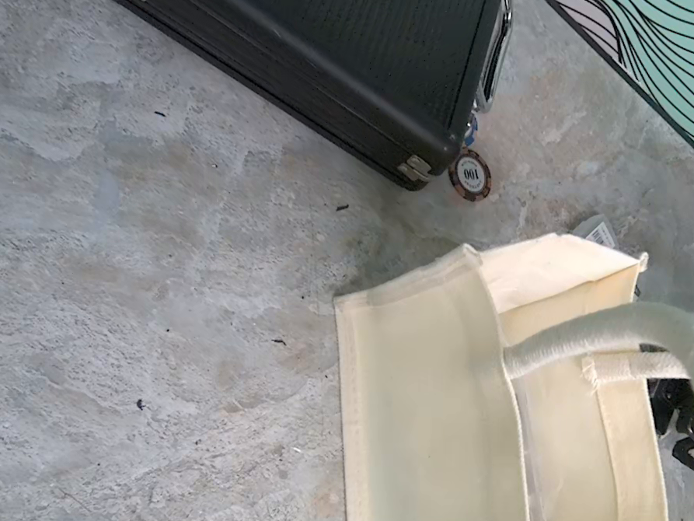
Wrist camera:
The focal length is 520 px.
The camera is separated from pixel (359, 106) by 34.3 cm.
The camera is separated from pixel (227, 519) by 29.4 cm.
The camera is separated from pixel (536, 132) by 47.6 cm.
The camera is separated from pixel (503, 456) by 20.9 cm.
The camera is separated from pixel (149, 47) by 35.1 cm.
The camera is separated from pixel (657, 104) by 60.2 cm.
